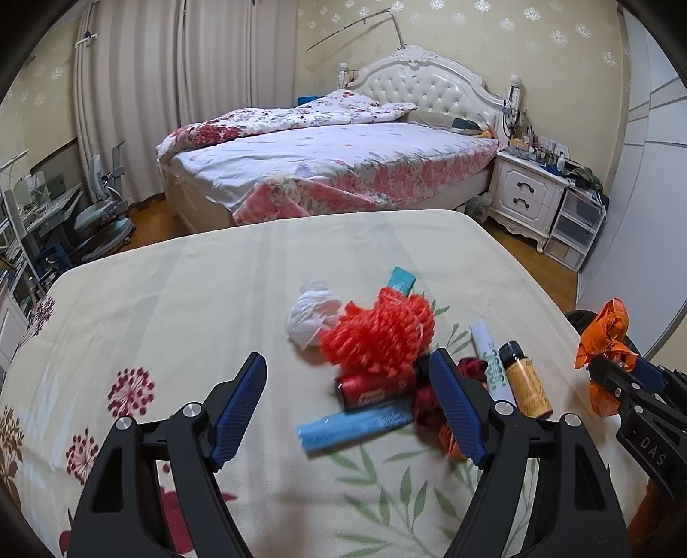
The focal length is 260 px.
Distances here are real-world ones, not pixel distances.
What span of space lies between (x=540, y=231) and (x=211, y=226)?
1.896 m

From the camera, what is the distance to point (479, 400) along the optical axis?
0.076 metres

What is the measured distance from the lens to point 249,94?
2110 mm

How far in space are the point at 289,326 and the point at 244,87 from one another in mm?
3012

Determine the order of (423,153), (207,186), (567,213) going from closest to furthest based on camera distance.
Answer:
(207,186) → (423,153) → (567,213)

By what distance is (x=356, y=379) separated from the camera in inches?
6.14

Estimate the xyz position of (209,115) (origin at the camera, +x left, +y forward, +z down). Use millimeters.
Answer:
(1388, 1949, -1743)

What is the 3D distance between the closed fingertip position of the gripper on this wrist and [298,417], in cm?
6.4

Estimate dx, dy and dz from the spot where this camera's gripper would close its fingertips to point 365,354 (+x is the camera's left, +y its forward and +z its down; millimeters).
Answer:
(-10, 20, 3)

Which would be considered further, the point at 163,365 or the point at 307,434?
the point at 163,365

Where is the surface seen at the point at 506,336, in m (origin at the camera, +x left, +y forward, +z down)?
(-0.143, 0.205, 0.043)

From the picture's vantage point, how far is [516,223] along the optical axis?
4.967ft

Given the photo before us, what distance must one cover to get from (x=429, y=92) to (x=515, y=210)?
1241mm

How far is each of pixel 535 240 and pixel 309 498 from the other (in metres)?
2.126

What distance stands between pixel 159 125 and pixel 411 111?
7.476ft

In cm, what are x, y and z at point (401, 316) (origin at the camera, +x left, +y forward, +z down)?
(-3.1, 15.2, 1.6)

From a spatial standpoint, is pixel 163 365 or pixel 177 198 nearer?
pixel 163 365

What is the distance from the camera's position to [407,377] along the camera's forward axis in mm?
159

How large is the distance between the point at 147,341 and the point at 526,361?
326 mm

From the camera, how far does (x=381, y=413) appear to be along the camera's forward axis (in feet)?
0.503

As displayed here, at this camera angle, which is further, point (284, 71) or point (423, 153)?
point (284, 71)

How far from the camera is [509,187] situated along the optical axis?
1.427m

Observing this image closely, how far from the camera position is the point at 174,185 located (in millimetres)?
1468

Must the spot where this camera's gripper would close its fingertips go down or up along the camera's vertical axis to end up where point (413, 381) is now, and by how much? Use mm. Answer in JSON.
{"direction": "down", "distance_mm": 26}

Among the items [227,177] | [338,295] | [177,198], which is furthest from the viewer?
[177,198]

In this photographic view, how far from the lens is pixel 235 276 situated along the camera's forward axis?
0.262 meters

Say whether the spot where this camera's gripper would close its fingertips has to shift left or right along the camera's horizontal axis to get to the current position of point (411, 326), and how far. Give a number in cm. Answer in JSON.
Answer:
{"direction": "right", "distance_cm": 3.8}
